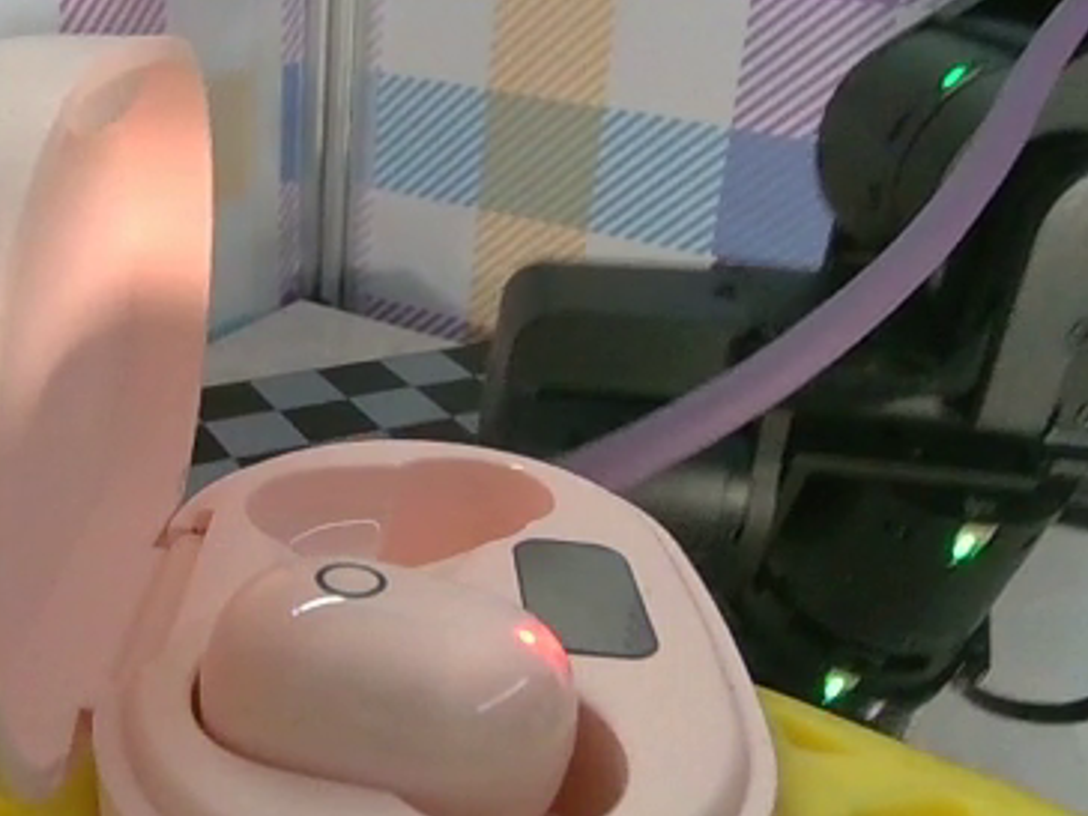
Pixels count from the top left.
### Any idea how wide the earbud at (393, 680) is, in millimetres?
13 millimetres.

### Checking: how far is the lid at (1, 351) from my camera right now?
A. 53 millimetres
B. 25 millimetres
A. 53 millimetres

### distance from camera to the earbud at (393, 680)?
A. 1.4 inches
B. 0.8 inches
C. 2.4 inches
C. 2.4 inches

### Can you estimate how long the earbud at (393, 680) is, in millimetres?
20 millimetres.

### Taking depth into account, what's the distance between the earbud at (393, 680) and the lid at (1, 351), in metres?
0.026 metres.

